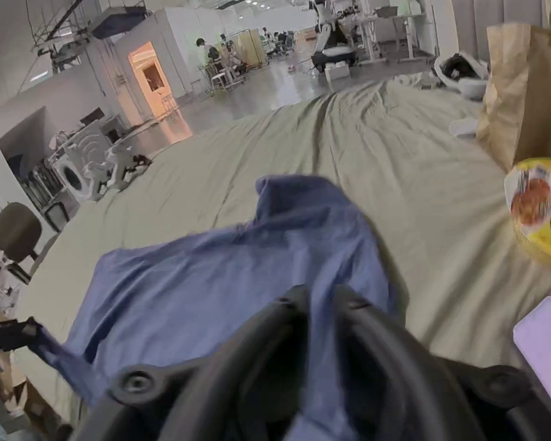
the spot at pixel [130, 161] range from camera - 97.9 cm
depth of the spot at pixel [451, 296] - 21.2 cm
the spot at pixel [472, 275] z-depth - 21.3 cm
the spot at pixel [269, 22] z-depth - 528.3 cm
camera depth of the spot at pixel [409, 61] - 258.2 cm
distant one of the spot at pixel [276, 206], the spot at pixel [115, 254] - the spot at pixel [115, 254]
